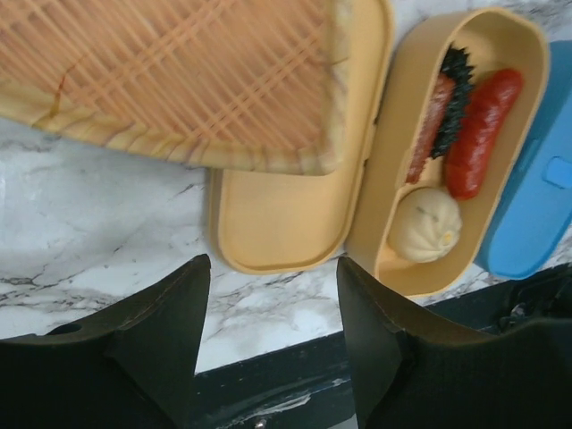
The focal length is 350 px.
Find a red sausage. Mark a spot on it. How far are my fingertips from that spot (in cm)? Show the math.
Where the fingertips would meet: at (273, 263), depth ≈ 14.9 cm
Red sausage: at (493, 98), depth ≈ 23.7 cm
Forward = object depth - fingertip depth = 23.7 - 14.9 = 8.8 cm
Right of the fingertips ≈ 14.7 cm
Down from the fingertips ≈ -10.1 cm
Distance = √(forward² + right² + down²) = √(8.8² + 14.7² + (-10.1)²) = 19.9 cm
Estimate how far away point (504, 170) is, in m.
0.25
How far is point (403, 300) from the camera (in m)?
0.10
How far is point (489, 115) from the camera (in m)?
0.24
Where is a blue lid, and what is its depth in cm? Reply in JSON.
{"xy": [533, 214], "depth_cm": 27.9}
